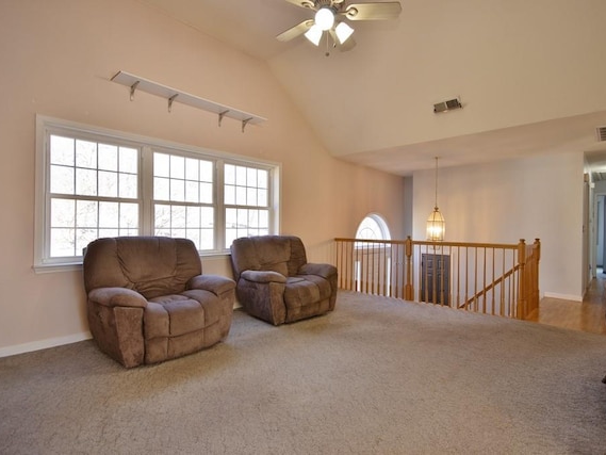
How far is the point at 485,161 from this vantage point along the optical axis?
594cm

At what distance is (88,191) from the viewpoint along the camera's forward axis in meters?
3.32

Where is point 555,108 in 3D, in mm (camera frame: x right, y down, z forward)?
(2713, -1280, 3351)

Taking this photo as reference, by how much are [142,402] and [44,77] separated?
9.73ft

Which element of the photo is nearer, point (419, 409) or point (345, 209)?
point (419, 409)

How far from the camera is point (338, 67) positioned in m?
4.27

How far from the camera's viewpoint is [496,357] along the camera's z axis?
276 centimetres

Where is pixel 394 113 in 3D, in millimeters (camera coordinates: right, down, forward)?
(1298, -1607, 4463)

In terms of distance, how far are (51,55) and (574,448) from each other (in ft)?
15.9

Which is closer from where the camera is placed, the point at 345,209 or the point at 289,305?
the point at 289,305

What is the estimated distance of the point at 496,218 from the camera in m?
6.06

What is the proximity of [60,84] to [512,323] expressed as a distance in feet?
17.7

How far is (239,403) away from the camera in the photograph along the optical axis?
6.80 feet

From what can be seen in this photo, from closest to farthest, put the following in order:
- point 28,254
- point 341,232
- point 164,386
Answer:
point 164,386 < point 28,254 < point 341,232

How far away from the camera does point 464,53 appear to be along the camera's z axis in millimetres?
3419

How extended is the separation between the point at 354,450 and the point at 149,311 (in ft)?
5.96

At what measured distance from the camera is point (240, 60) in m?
4.43

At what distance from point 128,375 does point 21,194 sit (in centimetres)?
188

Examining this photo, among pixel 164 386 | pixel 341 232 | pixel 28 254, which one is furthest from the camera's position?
pixel 341 232

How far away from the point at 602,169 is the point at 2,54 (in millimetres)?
9352

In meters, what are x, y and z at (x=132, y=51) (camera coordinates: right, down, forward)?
(-1.83, -1.89, 3.49)

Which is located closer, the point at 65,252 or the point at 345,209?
the point at 65,252

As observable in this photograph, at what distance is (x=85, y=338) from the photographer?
3.22 metres
